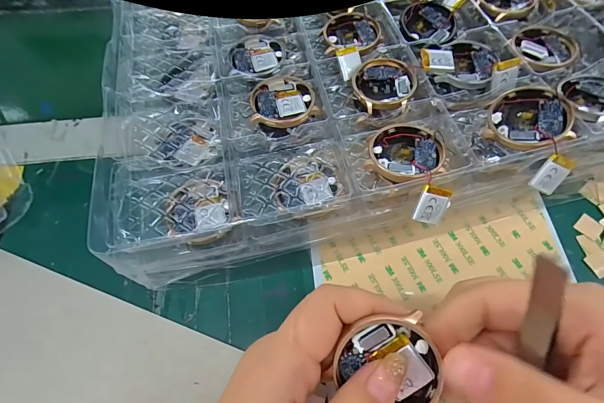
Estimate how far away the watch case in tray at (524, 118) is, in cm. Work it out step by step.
Endpoints: (486, 118), (574, 118)
Actual span ≈ 5.3 cm
Span in the image = 574 − 486 = 88 px
Focal length ≈ 340 px
Distance from the camera = focal length × actual span ÷ span in the image = 340 × 5.3 ÷ 88 = 20.5 cm
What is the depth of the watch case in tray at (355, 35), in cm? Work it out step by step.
Endpoints: (321, 32), (381, 32)
Actual span ≈ 4.7 cm
Span in the image = 381 − 321 = 60 px
Distance from the camera = focal length × actual span ÷ span in the image = 340 × 4.7 ÷ 60 = 26.6 cm
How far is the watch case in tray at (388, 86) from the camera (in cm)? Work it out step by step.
Endpoints: (350, 82), (417, 82)
Actual span ≈ 4.8 cm
Span in the image = 417 − 350 = 67 px
Distance from the camera = focal length × actual span ÷ span in the image = 340 × 4.8 ÷ 67 = 24.4 cm
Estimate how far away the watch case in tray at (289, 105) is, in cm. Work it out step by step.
Endpoints: (250, 107), (319, 107)
Actual span ≈ 4.9 cm
Span in the image = 319 − 250 = 69 px
Distance from the camera = focal length × actual span ÷ span in the image = 340 × 4.9 ÷ 69 = 24.1 cm
